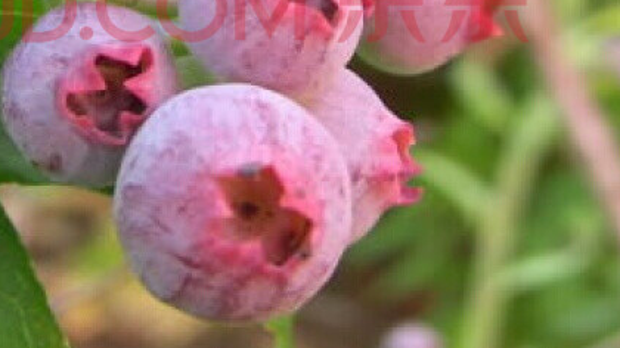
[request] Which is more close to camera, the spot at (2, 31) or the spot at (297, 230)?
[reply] spot at (297, 230)
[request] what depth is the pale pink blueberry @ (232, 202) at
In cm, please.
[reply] 12.2
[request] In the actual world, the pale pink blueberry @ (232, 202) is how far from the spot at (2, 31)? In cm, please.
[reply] 3.1
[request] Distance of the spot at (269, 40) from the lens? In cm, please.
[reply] 12.6
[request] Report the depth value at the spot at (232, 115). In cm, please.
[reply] 12.2
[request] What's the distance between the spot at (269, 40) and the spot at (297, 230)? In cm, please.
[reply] 1.2
